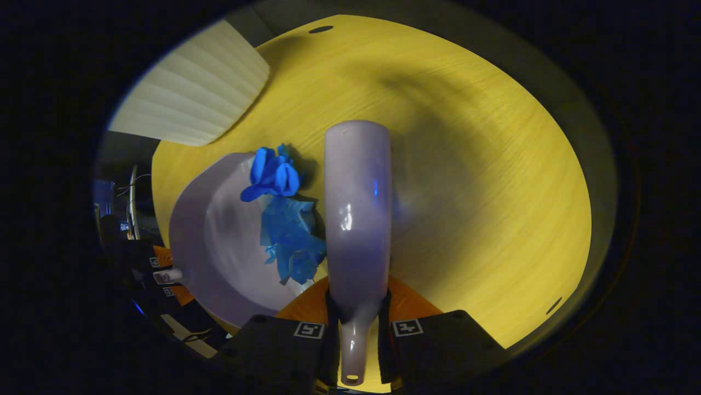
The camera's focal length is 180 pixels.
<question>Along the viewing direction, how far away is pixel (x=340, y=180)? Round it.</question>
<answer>About 3 inches.</answer>
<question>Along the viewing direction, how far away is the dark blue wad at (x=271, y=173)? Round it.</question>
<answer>About 5 inches.</answer>
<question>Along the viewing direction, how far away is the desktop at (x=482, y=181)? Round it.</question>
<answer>About 4 inches.</answer>
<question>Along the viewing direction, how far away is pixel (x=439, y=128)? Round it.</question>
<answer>About 4 inches.</answer>
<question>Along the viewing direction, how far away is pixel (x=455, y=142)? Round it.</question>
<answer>About 4 inches.</answer>
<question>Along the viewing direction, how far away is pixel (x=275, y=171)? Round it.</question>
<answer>About 5 inches.</answer>
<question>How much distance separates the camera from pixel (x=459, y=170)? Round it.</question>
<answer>4 inches, roughly.</answer>
